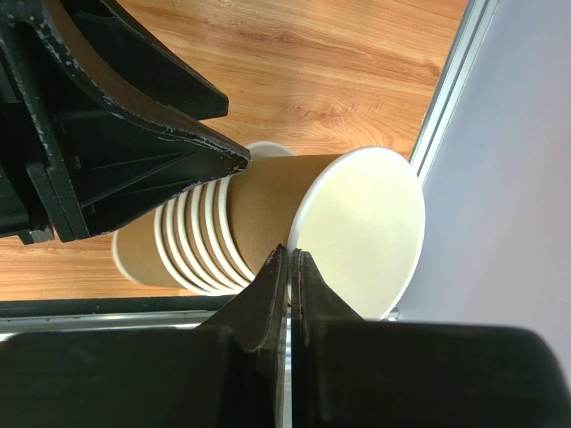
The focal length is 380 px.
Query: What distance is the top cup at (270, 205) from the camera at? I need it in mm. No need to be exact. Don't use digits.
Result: One hundred sixty-three millimetres.
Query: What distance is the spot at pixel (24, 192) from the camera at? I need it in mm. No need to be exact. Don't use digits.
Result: One hundred thirty-one millimetres.
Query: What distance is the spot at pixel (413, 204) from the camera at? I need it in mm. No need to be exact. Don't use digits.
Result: One hundred eighty-nine millimetres.
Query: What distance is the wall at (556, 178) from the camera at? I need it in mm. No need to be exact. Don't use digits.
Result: Three hundred one millimetres.
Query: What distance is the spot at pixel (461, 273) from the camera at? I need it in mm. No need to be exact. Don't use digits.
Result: Three hundred eighty-three millimetres.
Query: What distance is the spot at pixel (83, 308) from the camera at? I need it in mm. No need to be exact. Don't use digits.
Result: Three hundred seventy-five millimetres.
